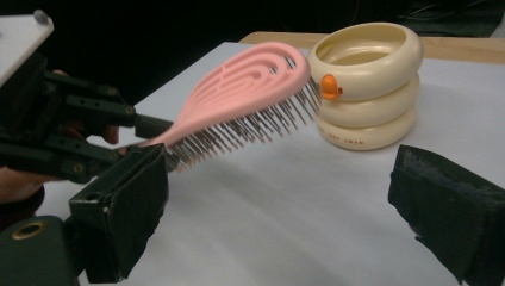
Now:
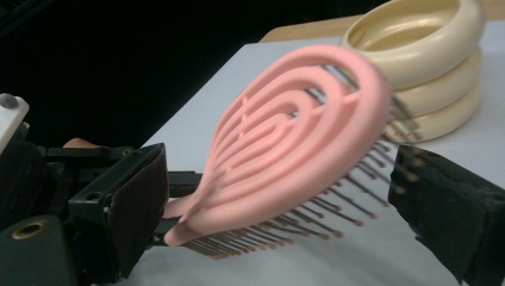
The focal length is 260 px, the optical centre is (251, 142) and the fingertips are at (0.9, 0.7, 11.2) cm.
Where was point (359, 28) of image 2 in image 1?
[326, 44]
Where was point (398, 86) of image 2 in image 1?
[352, 98]
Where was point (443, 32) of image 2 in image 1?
[391, 58]
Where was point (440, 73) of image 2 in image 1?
[385, 92]
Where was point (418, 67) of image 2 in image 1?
[369, 84]
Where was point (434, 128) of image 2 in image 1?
[377, 139]
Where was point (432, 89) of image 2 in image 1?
[379, 105]
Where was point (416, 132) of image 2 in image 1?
[363, 141]
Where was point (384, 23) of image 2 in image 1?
[348, 44]
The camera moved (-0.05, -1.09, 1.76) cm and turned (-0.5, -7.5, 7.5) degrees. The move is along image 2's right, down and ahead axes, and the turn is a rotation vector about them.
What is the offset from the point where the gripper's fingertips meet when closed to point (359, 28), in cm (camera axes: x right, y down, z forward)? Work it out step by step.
Match in image 1: (326, 44)
Lens distortion: small
Corrected for the turn = (326, 44) rotated by (0.5, 7.5, -7.5) degrees = (350, 25)
Disparity in x = 350 - 359 = -9 px, too small to triangulate
Estimated depth ≈ 24.2 cm
Right of the camera ≈ 10.1 cm
Down from the camera ≈ -10.8 cm
Offset = (right, down, depth) - fingertips = (10.1, -10.8, 24.2) - (0.9, 0.7, 11.2) = (9.2, -11.5, 13.0) cm
Between the fingers? no
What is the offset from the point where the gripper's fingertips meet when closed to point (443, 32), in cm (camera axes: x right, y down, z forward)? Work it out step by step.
Match in image 1: (391, 58)
Lens distortion: small
Corrected for the turn = (391, 58) rotated by (0.5, 7.5, -7.5) degrees = (425, 27)
Disparity in x = 425 - 443 = -18 px
Pixels from centre = 425 - 251 = 174 px
Depth = (focal length * move right - pixels from centre * move ahead) / disparity = (260 * (-0.05) - 174 * 1.76) / (-18) = (-13 - 306.24) / (-18) = -319.24 / (-18) = 17.7 cm
Right of the camera ≈ 13.2 cm
Down from the camera ≈ -7.6 cm
Offset = (right, down, depth) - fingertips = (13.2, -7.6, 17.7) - (0.9, 0.7, 11.2) = (12.3, -8.3, 6.5) cm
Between the fingers? no
